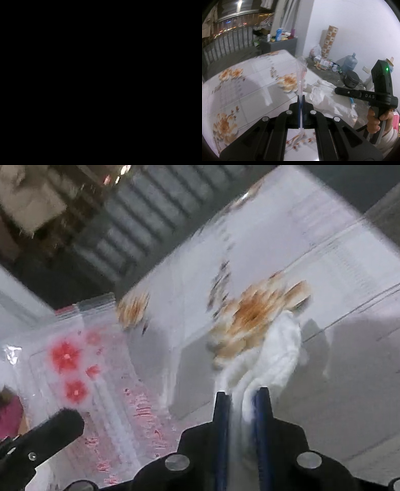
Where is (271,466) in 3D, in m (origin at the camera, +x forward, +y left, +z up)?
(0.074, -0.018, -0.036)

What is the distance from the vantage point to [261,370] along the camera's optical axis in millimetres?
141

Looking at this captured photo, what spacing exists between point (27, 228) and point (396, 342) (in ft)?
6.694

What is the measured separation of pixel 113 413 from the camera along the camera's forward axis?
19.2 cm

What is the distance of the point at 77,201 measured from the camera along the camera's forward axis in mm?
2228

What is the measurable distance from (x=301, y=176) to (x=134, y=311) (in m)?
0.334

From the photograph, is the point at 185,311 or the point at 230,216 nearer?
the point at 185,311

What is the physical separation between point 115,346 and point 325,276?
0.601ft

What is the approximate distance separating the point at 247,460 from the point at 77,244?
8.978ft

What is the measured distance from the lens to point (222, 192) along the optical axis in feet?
7.470

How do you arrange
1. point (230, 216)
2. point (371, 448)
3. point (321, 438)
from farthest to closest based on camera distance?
point (230, 216) → point (321, 438) → point (371, 448)

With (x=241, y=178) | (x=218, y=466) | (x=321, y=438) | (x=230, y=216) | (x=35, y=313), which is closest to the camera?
(x=218, y=466)

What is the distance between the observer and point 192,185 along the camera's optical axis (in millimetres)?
2308

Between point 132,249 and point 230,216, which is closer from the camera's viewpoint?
point 230,216

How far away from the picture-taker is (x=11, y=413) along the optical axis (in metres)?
1.286

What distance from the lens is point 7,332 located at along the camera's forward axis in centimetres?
129.6

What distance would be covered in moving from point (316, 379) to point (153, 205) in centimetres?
245.4

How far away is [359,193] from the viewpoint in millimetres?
935

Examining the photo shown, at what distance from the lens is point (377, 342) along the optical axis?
186mm

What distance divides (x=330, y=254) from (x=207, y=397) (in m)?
0.173

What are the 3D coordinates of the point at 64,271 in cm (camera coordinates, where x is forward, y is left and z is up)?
(257.5, 121.1, 49.3)

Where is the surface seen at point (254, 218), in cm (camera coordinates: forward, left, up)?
(40.8, -7.2, 14.9)

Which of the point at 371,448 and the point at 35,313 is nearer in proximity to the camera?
the point at 371,448
